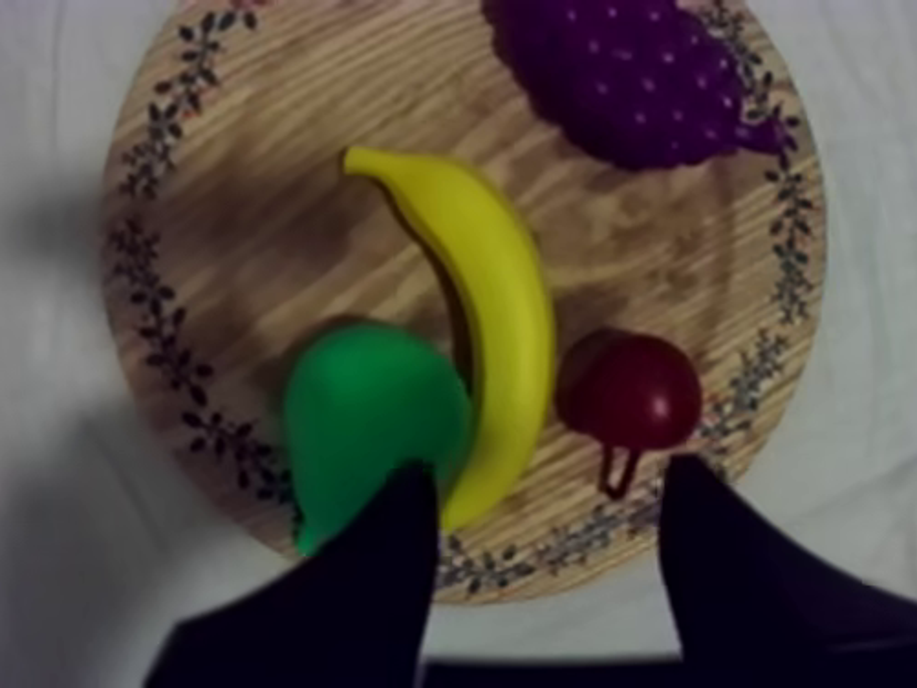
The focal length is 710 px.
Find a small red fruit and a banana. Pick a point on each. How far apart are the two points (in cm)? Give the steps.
Small red fruit: pixel (630, 388), depth: about 27.5 cm
Banana: pixel (482, 348), depth: about 26.4 cm
Offset in the image plane: about 5.9 cm
Depth offset = 27.5 - 26.4 = 1.1 cm
Straight-line distance = sqrt(offset in the image plane^2 + depth offset^2) = sqrt(5.9^2 + 1.1^2) = 6.0 cm
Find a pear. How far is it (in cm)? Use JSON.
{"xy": [368, 419], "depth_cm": 23.4}
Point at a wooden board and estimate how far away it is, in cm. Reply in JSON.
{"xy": [273, 200], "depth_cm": 26.9}
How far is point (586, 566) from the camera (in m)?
0.310
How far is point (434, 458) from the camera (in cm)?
24.1
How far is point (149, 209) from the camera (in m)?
0.250
